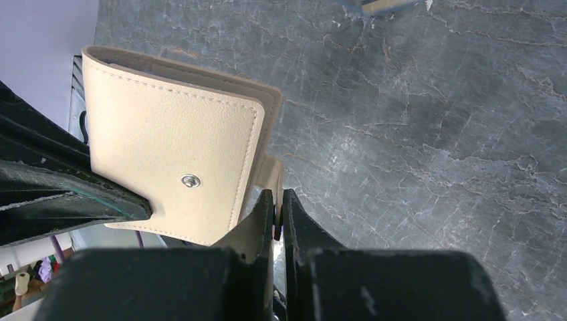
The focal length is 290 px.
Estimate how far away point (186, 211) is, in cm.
15.5
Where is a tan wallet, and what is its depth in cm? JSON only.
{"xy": [182, 117], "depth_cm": 11.8}
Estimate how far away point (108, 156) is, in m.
0.133
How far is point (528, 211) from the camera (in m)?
0.196
